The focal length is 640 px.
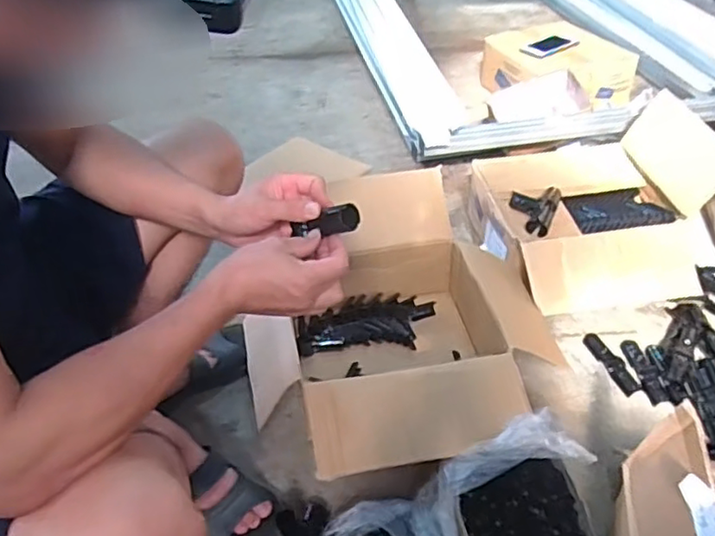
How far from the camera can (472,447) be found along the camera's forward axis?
2.788ft

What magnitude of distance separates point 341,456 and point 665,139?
0.919 metres

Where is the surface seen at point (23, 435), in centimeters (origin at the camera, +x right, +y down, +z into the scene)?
(-25.7, 12.9, 47.7)

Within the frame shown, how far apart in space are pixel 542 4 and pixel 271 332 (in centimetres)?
192.5

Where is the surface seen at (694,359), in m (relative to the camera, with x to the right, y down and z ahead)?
(0.542, 0.147, 1.063)

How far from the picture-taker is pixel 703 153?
4.118ft

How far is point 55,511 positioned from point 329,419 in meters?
0.431

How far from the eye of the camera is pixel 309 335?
1.106m

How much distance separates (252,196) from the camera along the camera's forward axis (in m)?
0.707

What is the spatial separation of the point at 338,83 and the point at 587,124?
30.80 inches

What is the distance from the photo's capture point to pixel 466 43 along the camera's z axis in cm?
210.3

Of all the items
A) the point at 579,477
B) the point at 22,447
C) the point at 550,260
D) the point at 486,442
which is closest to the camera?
the point at 22,447

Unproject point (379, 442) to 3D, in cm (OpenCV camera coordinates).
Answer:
(2.8, 23.3, 85.7)

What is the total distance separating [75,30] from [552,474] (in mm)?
1639

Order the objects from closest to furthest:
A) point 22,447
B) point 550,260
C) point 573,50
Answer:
point 22,447, point 550,260, point 573,50

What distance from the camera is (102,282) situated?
81.6cm

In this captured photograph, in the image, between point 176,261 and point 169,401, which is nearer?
point 176,261

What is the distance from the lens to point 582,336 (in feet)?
3.717

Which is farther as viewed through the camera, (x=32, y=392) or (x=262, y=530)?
(x=262, y=530)

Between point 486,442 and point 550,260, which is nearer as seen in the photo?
point 486,442

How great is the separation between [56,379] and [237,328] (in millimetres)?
655

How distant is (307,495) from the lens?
36.19 inches

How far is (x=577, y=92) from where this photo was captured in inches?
59.16
